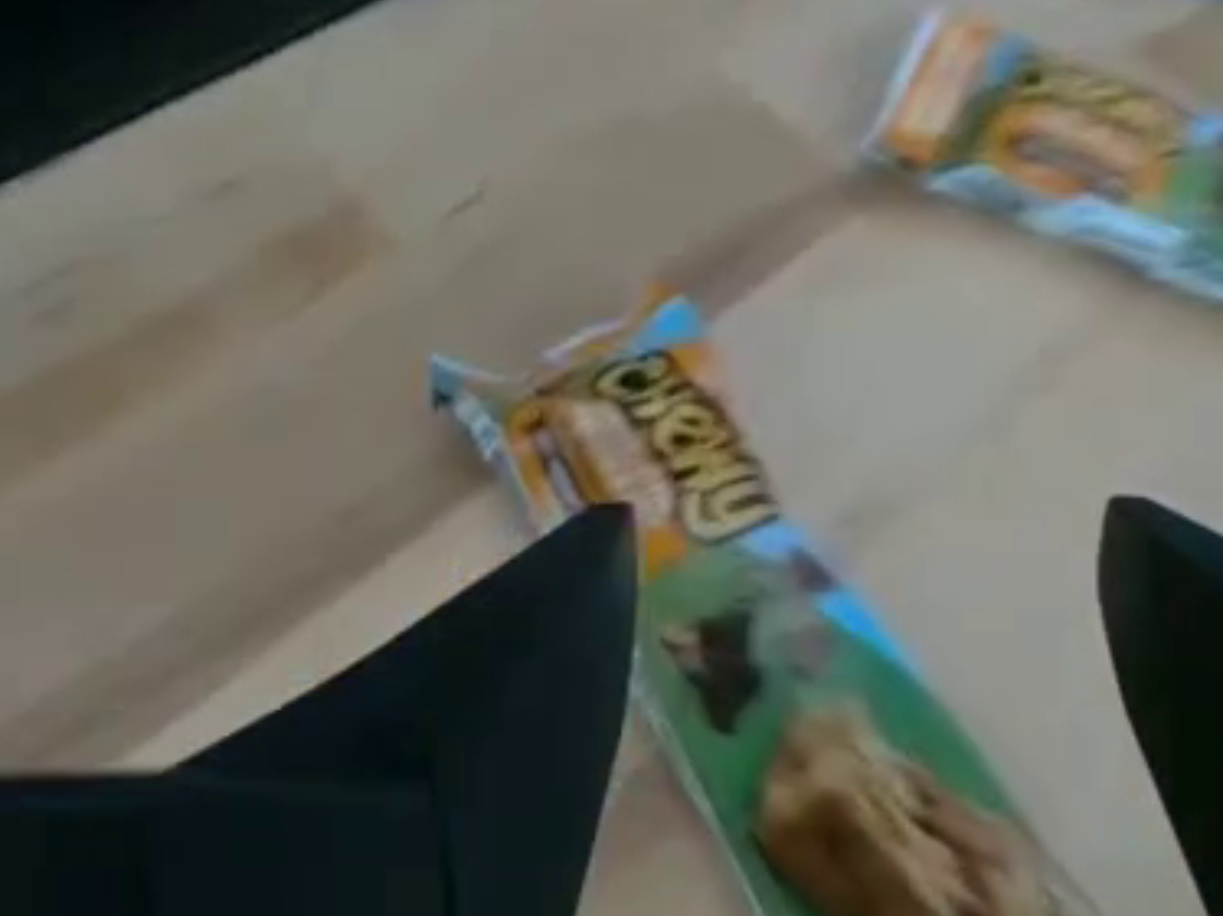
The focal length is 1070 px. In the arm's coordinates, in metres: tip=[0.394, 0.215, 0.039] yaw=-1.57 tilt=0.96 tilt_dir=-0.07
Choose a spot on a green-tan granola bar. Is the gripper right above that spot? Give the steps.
Green-tan granola bar: pixel (753, 662)
Where the gripper would land: (836, 626)
Gap right in the image ~ -0.010 m
Gap up in the image ~ -0.004 m
Image right, in the arm's axes = (cos(yaw), sin(yaw)) = (cos(-1.57), sin(-1.57)) = (0.001, -1.000)
Image up, in the arm's axes = (-sin(yaw), cos(yaw)) = (1.000, 0.001)
Move = gap right * image right + gap up * image up = -0.010 * (0.001, -1.000) + (-0.004) * (1.000, 0.001) = (-0.004, 0.010) m
New position = tip + move = (0.394, 0.215) + (-0.004, 0.010) = (0.390, 0.225) m
Length of the move = sqrt((-0.004)**2 + 0.010**2) = 0.011 m
Lined up (within 0.02 m)? 0.011 < 0.02, so yes
